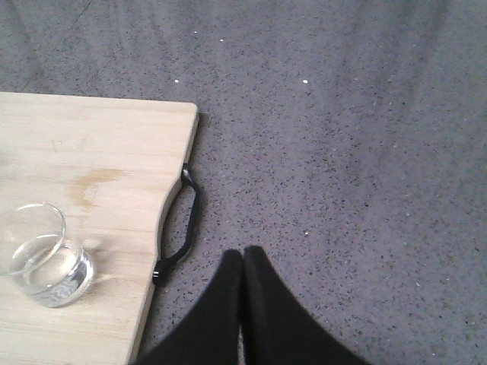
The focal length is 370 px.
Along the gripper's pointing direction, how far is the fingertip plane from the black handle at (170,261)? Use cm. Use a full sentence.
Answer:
The along-axis distance from the fingertips to the black handle at (170,261) works out to 14.1 centimeters.
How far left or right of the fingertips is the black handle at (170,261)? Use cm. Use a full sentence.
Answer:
The lateral move that lines the hand up with the black handle at (170,261) is 5.6 centimeters left.
